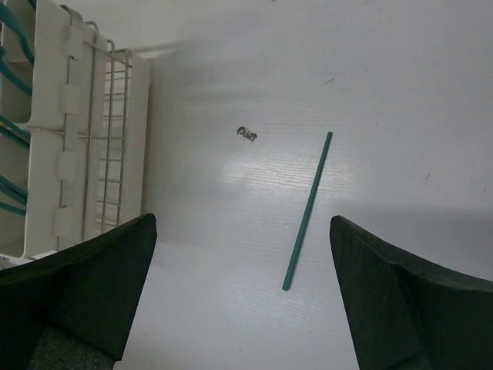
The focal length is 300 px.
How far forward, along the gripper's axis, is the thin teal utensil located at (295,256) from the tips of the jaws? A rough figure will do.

0.08 m ahead.

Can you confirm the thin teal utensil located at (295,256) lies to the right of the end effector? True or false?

True

